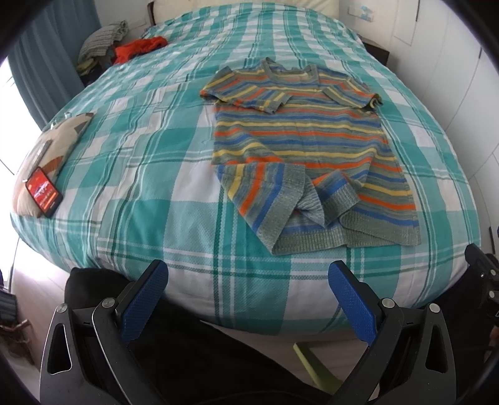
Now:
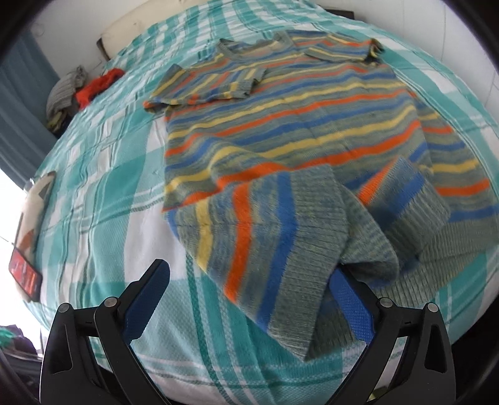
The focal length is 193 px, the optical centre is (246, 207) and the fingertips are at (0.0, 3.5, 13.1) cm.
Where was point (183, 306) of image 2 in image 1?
[211, 217]
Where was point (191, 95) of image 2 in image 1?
[236, 98]
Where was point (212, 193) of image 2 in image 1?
[243, 162]
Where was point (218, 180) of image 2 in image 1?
[248, 158]
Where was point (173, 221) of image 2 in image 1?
[221, 170]
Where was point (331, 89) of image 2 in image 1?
[326, 125]
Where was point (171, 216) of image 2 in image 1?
[221, 167]
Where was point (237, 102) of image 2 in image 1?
[266, 115]
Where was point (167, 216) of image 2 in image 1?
[217, 167]
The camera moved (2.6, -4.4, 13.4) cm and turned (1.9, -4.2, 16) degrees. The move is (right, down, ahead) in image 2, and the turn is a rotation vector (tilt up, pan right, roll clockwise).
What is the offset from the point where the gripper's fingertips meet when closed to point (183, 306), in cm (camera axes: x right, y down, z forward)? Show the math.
Match in image 1: (211, 217)
Lens distortion: too large to triangulate
Depth ≈ 12.7 cm
Right of the camera ≈ -4.8 cm
Down from the camera ≈ 7.6 cm
Offset = (right, down, depth) - fingertips = (-4.8, 7.6, 12.7) - (0.0, 3.5, 13.1) = (-4.8, 4.1, -0.4) cm
Would the fingertips close on that exact spot? no
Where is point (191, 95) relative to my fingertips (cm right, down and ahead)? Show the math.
Match in image 1: (236, 98)
Lens distortion: too large to triangulate
Depth ≈ 24.3 cm
Right of the camera ≈ -8.2 cm
Down from the camera ≈ -16.5 cm
Offset = (right, down, depth) - fingertips = (-8.2, -16.5, 24.3) - (0.0, 3.5, 13.1) = (-8.2, -20.0, 11.2) cm
Would the fingertips close on that exact spot? no
